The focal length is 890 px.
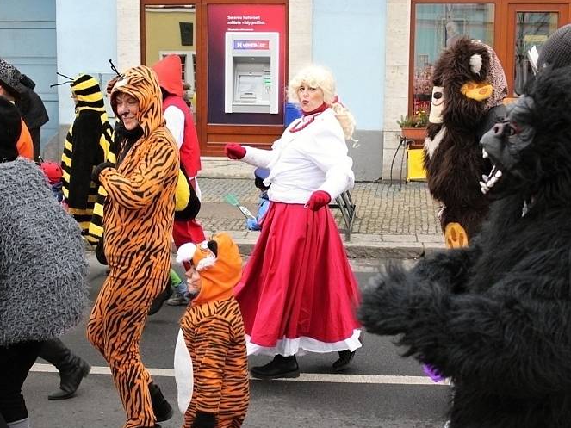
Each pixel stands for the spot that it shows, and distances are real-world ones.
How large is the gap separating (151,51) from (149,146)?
10221mm

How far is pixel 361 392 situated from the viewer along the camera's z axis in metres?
5.17

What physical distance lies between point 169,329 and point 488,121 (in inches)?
115

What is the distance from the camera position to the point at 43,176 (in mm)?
3696

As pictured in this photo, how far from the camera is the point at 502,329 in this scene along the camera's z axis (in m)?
2.06

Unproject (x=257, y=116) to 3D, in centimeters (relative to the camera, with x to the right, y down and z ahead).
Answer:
(-44, -151, 1381)

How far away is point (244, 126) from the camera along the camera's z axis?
45.3ft

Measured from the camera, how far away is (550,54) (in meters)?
3.49

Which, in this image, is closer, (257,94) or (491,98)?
(491,98)

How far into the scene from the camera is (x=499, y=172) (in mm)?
2333

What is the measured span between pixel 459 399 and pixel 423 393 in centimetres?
283

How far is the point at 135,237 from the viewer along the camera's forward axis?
3.93m

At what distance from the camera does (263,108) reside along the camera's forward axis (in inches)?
541

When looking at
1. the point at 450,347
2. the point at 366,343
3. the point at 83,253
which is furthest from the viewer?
the point at 366,343

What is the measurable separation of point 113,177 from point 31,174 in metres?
0.37

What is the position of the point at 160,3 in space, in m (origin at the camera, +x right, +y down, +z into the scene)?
(-1.90, -3.22, 13.55)

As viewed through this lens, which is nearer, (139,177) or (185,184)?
(139,177)

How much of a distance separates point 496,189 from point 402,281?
0.39 m

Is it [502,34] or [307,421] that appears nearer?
[307,421]

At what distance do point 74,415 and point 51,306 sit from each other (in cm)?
148

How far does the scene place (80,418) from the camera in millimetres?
4731

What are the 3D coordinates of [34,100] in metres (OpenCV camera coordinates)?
(-3.28, -1.49, 11.62)

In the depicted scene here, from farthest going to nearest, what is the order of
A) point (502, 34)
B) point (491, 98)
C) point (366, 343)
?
point (502, 34)
point (366, 343)
point (491, 98)
